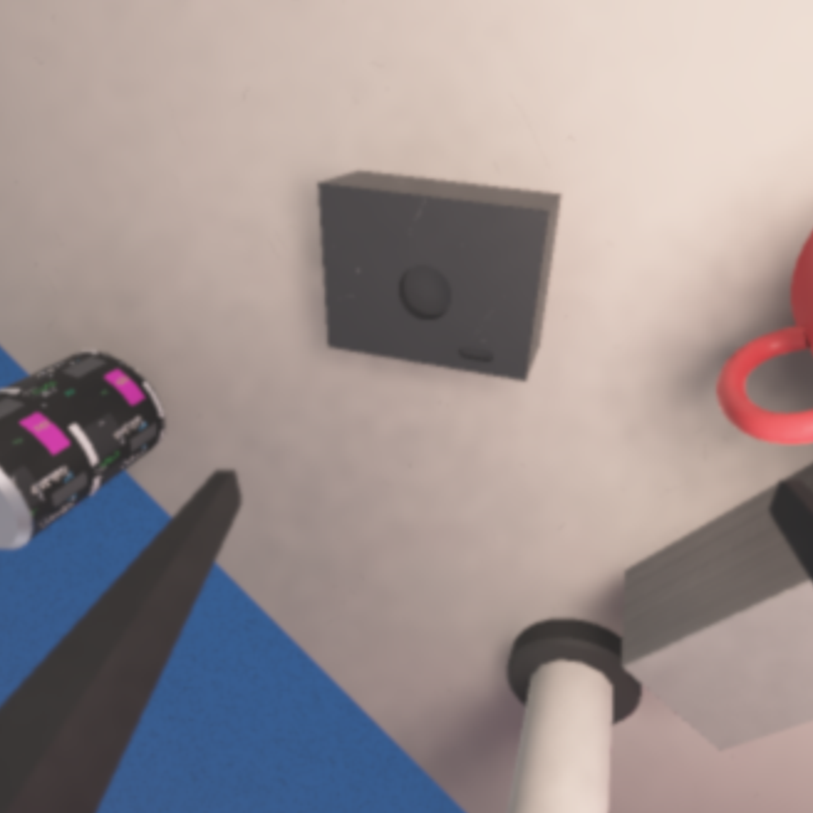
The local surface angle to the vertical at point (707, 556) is 0 degrees.
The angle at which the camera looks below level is 56 degrees.
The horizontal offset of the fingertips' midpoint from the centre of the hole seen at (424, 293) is 6.4 cm.
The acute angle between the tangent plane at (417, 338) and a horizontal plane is 0 degrees.
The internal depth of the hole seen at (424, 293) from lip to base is 0.7 cm.
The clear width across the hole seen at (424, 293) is 2.4 cm.
